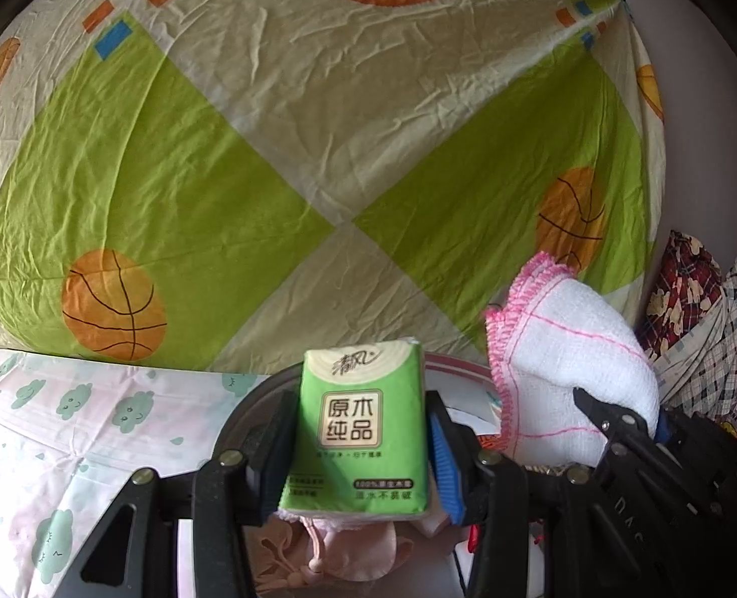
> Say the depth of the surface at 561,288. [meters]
0.144 m
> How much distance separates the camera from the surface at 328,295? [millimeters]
313 mm
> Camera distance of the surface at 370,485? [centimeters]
8.2 cm
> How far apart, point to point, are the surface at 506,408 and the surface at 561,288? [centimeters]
7.5 cm
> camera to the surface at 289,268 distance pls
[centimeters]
28.5 cm
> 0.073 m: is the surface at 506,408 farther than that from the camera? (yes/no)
yes
